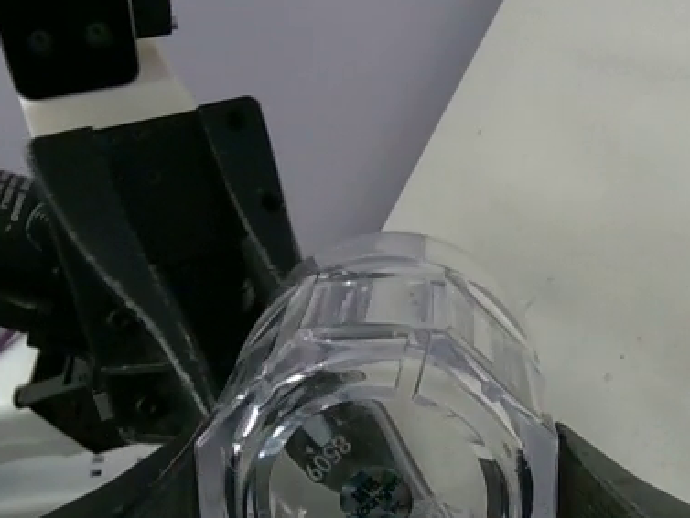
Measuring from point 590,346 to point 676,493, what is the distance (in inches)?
4.22

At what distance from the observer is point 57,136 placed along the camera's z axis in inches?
9.12

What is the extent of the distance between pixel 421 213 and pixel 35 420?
38.7 centimetres

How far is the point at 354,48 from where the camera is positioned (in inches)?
27.34

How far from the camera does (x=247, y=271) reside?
0.764 feet

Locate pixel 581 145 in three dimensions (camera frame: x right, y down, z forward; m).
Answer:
(0.161, -0.077, 0.494)

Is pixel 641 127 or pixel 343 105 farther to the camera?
pixel 343 105

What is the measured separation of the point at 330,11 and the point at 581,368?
0.416m

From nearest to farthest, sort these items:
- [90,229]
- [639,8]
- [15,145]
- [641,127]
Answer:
[90,229] < [641,127] < [639,8] < [15,145]

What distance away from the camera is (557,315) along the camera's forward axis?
1.483ft

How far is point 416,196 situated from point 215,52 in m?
0.221

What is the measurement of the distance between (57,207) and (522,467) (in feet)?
0.531

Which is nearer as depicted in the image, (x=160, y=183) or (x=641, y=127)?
(x=160, y=183)

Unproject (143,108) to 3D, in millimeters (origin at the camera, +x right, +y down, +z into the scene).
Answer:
(-68, -50, 255)

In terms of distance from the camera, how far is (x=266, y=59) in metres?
0.679

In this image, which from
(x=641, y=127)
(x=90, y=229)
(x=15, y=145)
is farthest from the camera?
(x=15, y=145)

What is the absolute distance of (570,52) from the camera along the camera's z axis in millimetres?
546

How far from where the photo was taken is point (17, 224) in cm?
31.1

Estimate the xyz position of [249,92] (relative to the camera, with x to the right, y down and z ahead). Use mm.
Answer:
(-86, -151, 686)

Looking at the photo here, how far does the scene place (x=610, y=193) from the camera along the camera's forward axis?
1.479 ft

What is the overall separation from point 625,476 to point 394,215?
0.613m

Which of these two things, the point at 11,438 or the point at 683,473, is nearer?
the point at 683,473

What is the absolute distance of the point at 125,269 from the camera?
0.208 m
